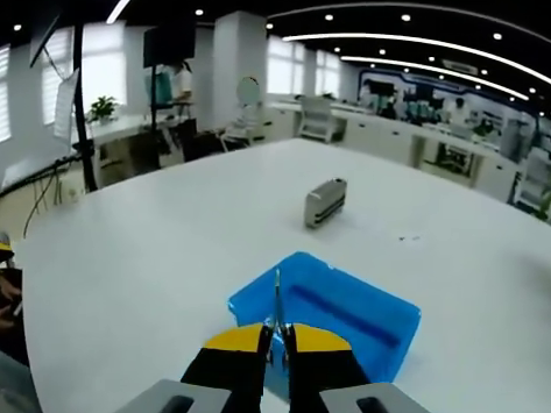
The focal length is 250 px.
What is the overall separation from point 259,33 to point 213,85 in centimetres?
128.6

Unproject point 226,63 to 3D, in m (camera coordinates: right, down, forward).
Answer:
(-0.835, -2.449, 3.643)

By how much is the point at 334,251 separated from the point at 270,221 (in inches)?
5.48

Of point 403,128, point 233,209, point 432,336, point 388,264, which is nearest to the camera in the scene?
point 432,336

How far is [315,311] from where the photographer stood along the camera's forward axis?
0.277 meters

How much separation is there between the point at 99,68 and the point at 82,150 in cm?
368.1

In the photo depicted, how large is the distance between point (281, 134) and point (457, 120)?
12.573ft

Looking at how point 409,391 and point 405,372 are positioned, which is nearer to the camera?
point 409,391

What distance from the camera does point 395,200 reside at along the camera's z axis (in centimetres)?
58.2

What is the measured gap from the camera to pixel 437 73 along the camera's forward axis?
4162 mm

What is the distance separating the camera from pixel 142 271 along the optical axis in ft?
1.051

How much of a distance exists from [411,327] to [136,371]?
0.284 meters

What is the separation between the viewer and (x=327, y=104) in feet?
8.909

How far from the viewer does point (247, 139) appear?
2.209 metres

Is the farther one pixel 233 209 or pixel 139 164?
pixel 139 164

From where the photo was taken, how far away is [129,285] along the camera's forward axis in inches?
11.46

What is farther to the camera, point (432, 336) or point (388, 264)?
point (388, 264)

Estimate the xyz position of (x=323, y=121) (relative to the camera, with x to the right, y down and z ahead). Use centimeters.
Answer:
(57.8, -103.0, 282.4)

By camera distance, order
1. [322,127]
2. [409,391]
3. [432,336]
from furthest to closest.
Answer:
[322,127]
[432,336]
[409,391]

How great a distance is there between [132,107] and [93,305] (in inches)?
172.33

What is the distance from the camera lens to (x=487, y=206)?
58.5cm

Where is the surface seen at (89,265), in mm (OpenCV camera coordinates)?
(-304, 97, 310)

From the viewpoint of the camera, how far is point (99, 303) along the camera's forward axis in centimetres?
25.1
